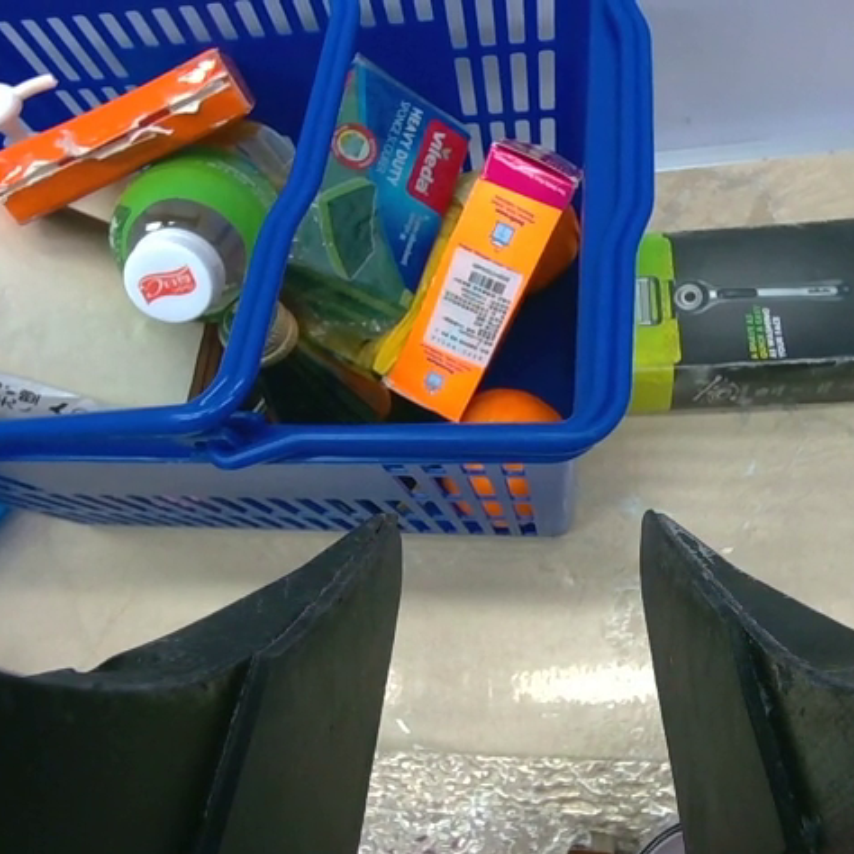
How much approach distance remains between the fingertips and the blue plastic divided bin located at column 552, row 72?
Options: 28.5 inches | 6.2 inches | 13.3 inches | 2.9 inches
13.3 inches
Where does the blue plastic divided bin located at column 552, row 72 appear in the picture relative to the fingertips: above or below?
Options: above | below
above
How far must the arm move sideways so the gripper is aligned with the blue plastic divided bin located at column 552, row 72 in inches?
Right 0.7 inches.
